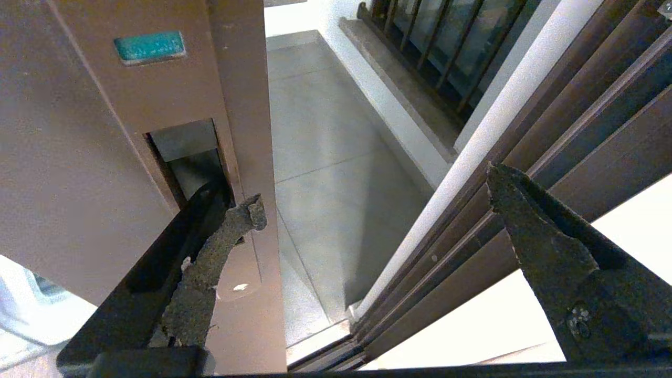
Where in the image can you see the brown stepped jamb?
[531,157]

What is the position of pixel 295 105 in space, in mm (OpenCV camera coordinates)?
(-164, -321, 1283)

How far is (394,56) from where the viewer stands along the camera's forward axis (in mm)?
1123

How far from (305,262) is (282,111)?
1.891ft

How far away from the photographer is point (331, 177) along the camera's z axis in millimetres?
1160

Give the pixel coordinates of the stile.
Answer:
[171,94]

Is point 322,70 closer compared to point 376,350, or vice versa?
point 376,350

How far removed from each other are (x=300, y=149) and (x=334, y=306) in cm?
54.2

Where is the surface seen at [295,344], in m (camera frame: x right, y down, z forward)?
(-0.117, 0.413, 0.909)

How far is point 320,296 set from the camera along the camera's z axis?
976mm

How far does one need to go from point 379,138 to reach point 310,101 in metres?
0.30

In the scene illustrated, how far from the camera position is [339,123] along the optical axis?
127.1 centimetres

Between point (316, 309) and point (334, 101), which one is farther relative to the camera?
point (334, 101)

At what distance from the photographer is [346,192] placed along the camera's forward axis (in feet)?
3.75

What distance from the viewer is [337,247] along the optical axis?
1050 millimetres

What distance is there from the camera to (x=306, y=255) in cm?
102.4

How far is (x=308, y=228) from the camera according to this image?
41.88 inches

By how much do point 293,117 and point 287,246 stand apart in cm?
49.2
